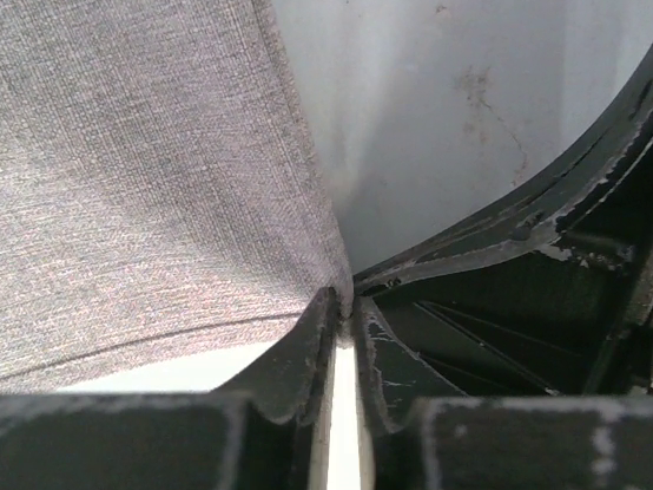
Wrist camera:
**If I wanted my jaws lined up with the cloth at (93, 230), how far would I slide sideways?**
left: 2.9 inches

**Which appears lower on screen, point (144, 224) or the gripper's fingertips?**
the gripper's fingertips

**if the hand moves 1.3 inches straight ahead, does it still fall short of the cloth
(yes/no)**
no

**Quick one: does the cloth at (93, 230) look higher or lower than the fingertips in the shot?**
higher

